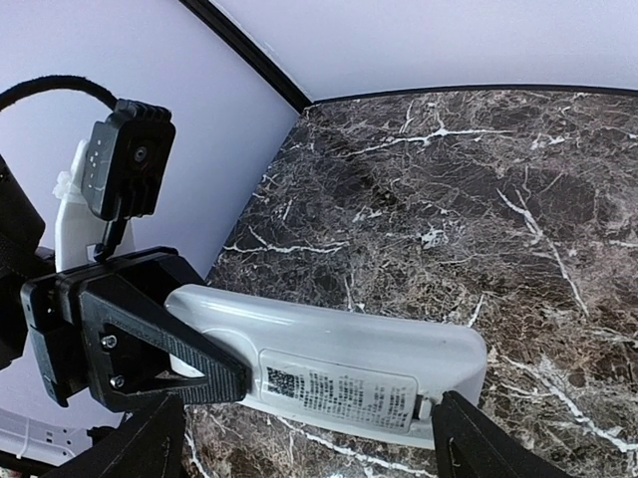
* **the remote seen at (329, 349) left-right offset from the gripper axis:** Right: 6 millimeters
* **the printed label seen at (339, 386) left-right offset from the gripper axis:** Right: 10 millimeters
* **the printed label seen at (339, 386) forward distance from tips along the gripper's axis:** 13 millimeters
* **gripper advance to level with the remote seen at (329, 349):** 21 millimeters
